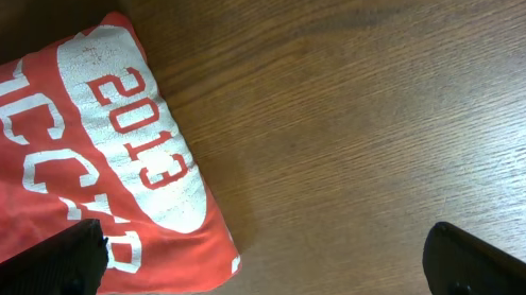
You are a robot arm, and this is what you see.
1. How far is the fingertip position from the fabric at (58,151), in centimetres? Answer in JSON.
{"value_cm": 16.4}
